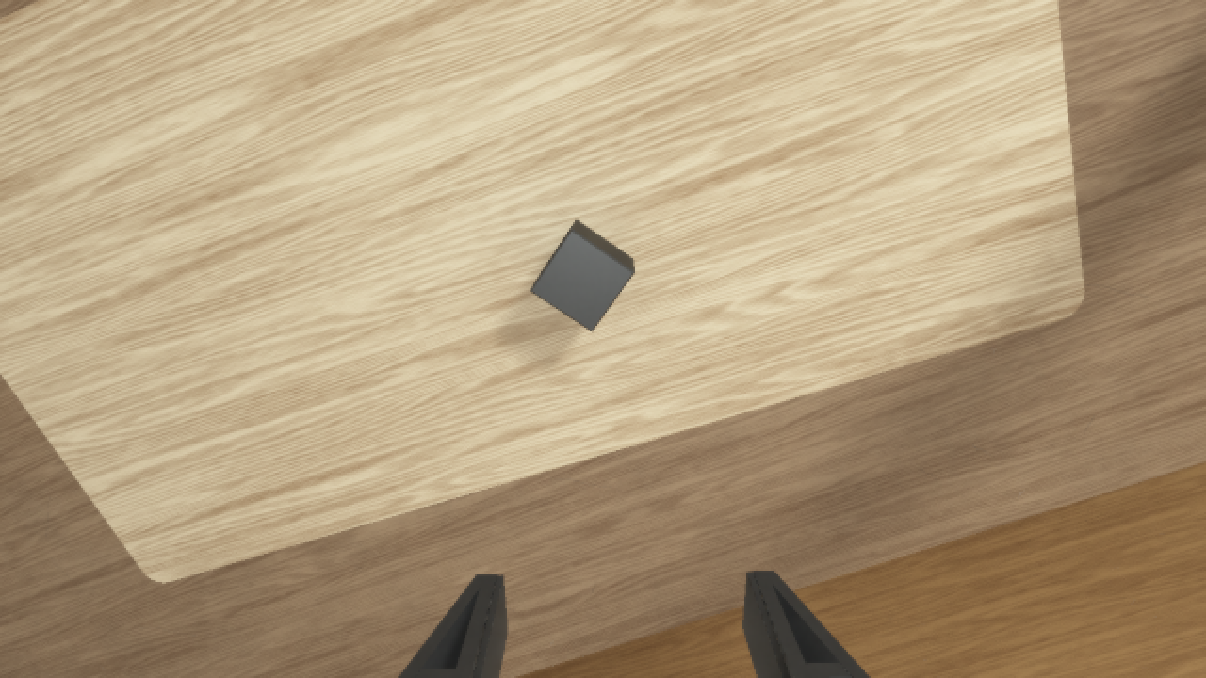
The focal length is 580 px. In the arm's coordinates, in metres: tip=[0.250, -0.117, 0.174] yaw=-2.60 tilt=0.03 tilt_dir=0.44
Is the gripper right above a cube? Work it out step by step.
Cube: at (585, 275)
Where the gripper would land: (620, 283)
Offset right in the picture ≈ -0.019 m
Offset up in the picture ≈ 0.003 m
Picture right, in the arm's axes = (cos(yaw), sin(yaw)) = (cos(-2.60), sin(-2.60)) = (-0.857, -0.516)
Picture up, in the arm's axes = (-sin(yaw), cos(yaw)) = (0.516, -0.857)
Move = offset right * picture right + offset up * picture up = -0.019 * (-0.857, -0.516) + 0.003 * (0.516, -0.857) = (0.018, 0.007) m
New position = tip + move = (0.250, -0.117) + (0.018, 0.007) = (0.268, -0.110) m
Length of the move = sqrt(0.018^2 + 0.007^2) = 0.019 m
Lined up (within 0.02 m)? 0.019 < 0.02, so yes
